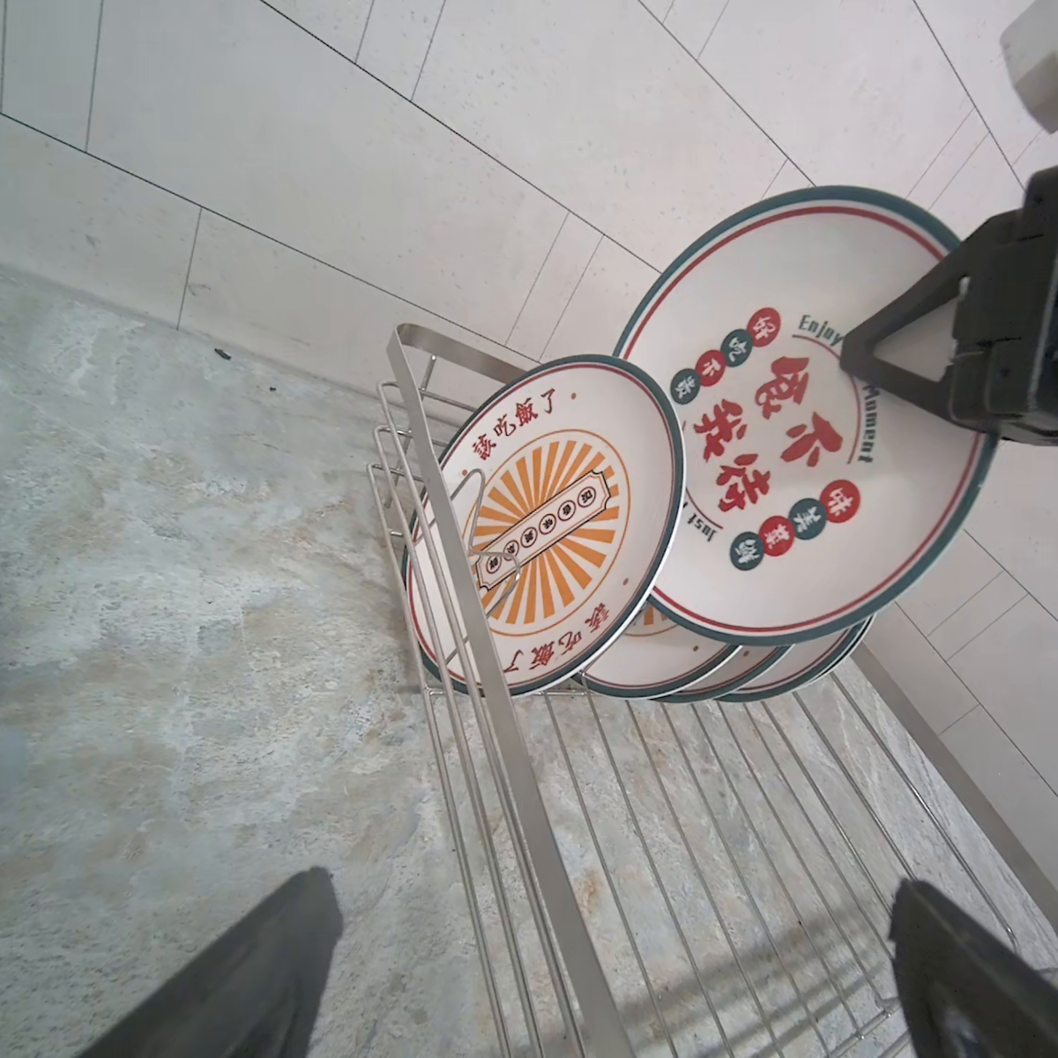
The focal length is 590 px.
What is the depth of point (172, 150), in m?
0.38
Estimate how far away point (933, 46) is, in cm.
50.9
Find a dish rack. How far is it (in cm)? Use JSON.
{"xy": [684, 850], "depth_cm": 34.8}
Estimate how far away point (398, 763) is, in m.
0.28
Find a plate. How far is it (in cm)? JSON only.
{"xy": [831, 479], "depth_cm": 27.4}
